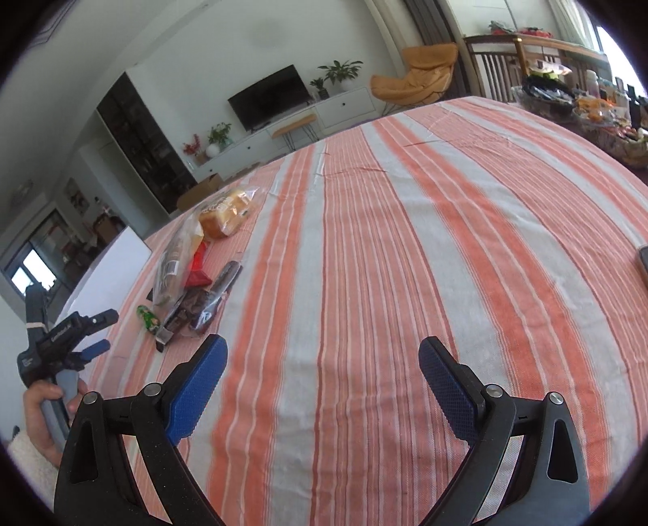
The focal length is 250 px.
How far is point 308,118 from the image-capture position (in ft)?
7.350

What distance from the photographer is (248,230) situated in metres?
0.335

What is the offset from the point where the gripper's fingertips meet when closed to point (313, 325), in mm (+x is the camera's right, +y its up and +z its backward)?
(-6, -5, -44)

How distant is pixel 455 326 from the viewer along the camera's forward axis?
0.410 feet

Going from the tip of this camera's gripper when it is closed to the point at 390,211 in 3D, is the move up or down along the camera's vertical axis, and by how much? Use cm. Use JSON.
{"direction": "up", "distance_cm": 8.8}

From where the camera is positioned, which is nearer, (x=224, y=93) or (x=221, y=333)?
(x=221, y=333)

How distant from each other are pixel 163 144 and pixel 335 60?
2382mm

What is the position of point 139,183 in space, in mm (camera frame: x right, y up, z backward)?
(-3308, 1506, -3465)

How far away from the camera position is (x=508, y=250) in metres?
0.138

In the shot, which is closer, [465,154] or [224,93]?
[465,154]

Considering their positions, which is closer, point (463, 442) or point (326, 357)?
point (463, 442)

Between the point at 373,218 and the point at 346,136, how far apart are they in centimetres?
33.2

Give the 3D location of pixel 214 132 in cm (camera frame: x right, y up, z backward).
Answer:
(-132.5, 166.2, -256.9)

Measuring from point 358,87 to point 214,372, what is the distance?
284.0 cm

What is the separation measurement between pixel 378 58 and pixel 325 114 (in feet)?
3.006

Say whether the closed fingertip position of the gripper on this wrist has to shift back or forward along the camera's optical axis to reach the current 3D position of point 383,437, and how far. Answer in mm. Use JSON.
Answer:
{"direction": "back", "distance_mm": 29}

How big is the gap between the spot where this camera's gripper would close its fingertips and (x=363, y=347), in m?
0.031

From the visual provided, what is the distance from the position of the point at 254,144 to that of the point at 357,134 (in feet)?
8.264

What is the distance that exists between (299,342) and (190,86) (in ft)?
11.054

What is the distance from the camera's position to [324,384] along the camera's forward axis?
0.137m

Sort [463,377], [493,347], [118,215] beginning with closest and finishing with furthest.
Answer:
[463,377] → [493,347] → [118,215]

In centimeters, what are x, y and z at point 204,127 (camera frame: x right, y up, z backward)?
(-146.2, 175.1, -252.5)

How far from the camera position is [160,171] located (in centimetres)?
278.8

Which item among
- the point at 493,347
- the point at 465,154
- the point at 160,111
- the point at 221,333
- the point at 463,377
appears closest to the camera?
the point at 463,377

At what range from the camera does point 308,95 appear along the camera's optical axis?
230.2cm

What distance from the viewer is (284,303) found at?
0.202 m

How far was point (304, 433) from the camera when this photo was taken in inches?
4.65
